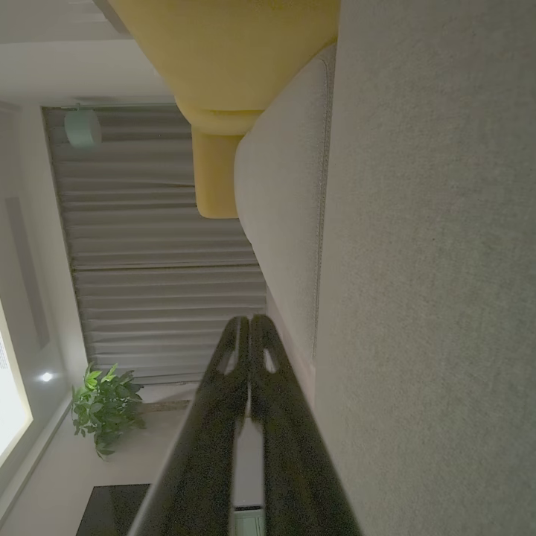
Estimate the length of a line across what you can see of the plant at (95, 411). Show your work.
Physical size: about 61.8 cm
Edge pixels: (72, 414), (139, 406)
Apparent size = sqrt((139 - 72)^2 + (414 - 406)^2) = 67 px
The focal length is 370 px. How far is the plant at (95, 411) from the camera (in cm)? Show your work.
Distance from the camera = focal length * physical size / apparent size = 370 * 61.8 / 67 = 341.3 cm
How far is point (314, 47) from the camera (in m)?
0.599
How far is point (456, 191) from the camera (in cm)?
17.0
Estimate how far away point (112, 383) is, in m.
3.570
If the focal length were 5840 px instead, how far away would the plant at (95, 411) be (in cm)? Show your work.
Distance from the camera = focal length * physical size / apparent size = 5840 * 61.8 / 67 = 5386.7 cm
